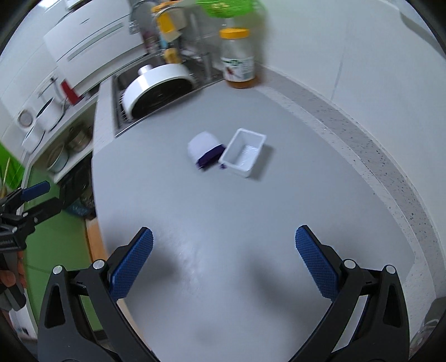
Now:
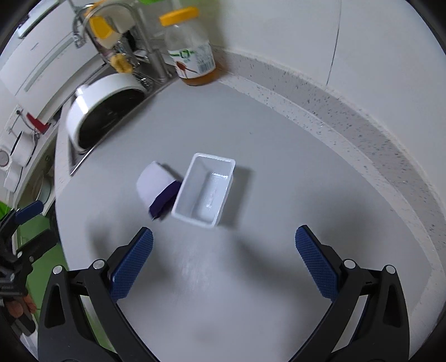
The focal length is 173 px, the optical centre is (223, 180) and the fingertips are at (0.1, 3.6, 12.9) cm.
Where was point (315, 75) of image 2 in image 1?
[324, 92]
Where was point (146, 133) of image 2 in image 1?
[195, 114]
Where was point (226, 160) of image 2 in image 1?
[260, 135]
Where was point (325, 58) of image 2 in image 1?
[330, 80]
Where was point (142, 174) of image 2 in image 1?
[195, 137]
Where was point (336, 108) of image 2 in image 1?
[336, 117]
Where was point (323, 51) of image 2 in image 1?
[330, 75]
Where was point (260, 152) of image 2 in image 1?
[281, 139]
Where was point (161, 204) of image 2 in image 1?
[207, 159]
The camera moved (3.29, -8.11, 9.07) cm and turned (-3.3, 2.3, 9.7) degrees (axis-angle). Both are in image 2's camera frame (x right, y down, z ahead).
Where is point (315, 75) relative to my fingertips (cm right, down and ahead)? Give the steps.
Match in image 1: (324, 92)
Lens distortion: too large to triangulate
Depth by eye ≈ 19.4 cm
Right of the camera ≈ 13.8 cm
Down from the camera ≈ -15.6 cm
From the fingertips = (right, down, depth) − fingertips = (13.8, -15.6, 19.4) − (0.1, 3.6, 12.9) = (13.7, -19.2, 6.5) cm
Would closing now pinch that exact spot? no
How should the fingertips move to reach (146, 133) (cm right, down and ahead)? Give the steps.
Match in image 1: (195, 114)
Lens distortion: too large to triangulate
Depth by eye ≈ 29.6 cm
Right of the camera ≈ -14.5 cm
Down from the camera ≈ -9.0 cm
From the fingertips = (right, down, depth) − fingertips = (-14.5, -9.0, 29.6) − (0.1, 3.6, 12.9) = (-14.6, -12.6, 16.7) cm
Would closing now pinch that exact spot? no
